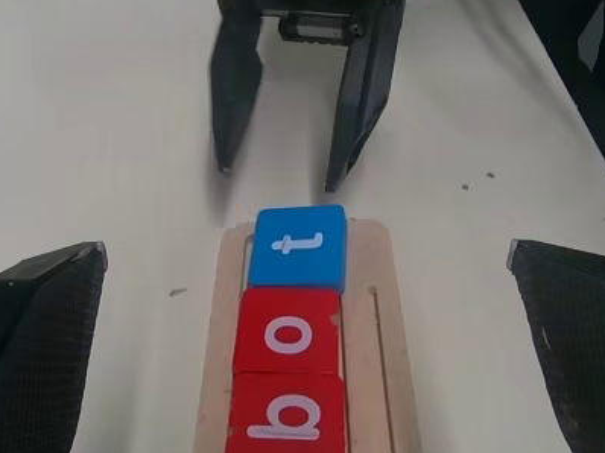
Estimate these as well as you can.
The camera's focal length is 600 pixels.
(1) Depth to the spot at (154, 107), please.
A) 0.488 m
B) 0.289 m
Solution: B
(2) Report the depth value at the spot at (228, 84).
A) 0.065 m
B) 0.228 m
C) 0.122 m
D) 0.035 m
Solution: B
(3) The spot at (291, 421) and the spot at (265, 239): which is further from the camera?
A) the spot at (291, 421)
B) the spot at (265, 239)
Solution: B
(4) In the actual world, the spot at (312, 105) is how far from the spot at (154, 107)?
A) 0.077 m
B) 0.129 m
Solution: A
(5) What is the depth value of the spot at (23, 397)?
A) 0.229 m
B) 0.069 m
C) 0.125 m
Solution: B
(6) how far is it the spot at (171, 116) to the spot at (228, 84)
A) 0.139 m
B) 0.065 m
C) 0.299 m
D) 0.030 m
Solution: B
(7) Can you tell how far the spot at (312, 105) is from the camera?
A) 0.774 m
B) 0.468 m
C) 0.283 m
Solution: C
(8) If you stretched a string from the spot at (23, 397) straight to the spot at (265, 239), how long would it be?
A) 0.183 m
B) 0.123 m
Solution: B
